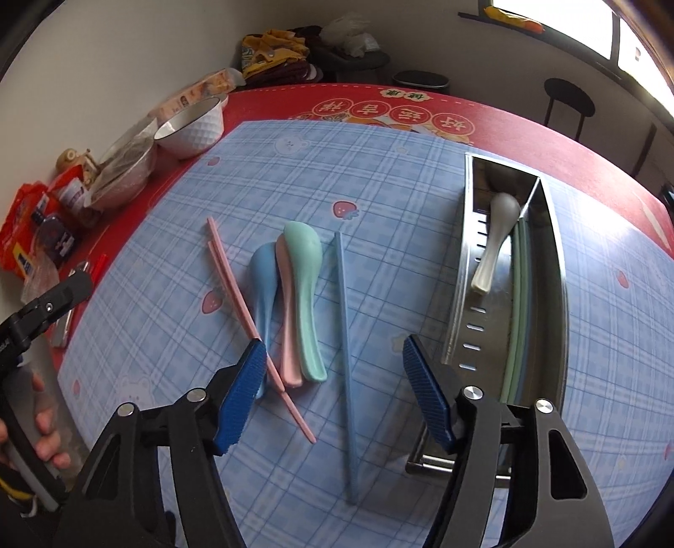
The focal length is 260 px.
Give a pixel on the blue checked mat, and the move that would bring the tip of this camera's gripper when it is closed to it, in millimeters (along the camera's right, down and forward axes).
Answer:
(400, 190), offset (72, -133, 133)

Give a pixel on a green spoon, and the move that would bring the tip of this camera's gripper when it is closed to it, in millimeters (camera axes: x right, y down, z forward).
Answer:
(306, 270), offset (-22, -44, 77)

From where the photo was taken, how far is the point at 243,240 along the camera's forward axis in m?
0.262

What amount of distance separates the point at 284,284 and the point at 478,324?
0.519ft

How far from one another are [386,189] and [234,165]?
23.5cm

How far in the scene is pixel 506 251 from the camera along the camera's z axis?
20.4 centimetres

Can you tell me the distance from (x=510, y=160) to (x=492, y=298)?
229 millimetres

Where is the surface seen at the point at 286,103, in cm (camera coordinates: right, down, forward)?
(-9.6, -37.0, 45.0)

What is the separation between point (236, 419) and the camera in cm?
7.3

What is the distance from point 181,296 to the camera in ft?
0.785

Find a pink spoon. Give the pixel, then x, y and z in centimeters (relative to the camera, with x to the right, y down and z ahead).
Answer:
[287,312], at (-3.5, 2.5, 20.0)

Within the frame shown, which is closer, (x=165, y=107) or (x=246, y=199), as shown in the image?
(x=246, y=199)

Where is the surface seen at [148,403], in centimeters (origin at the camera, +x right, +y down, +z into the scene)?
(-17.8, 11.9, 18.5)

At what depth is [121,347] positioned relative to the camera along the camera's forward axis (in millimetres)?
220

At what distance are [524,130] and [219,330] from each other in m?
0.548

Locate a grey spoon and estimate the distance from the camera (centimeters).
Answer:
[495, 240], 20.3 centimeters

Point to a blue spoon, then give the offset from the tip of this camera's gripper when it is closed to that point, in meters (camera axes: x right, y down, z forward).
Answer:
[263,274], offset (-0.058, -0.041, 0.082)

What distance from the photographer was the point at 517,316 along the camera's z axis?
169 millimetres

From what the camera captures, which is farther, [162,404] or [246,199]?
[246,199]

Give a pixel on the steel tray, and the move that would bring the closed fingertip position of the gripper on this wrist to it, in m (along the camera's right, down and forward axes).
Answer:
(479,316), offset (0.114, -0.008, 0.052)

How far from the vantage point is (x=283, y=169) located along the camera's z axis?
314mm

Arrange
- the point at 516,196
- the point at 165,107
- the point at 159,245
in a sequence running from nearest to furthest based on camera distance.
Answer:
the point at 516,196, the point at 159,245, the point at 165,107

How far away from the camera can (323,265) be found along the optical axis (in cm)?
22.9
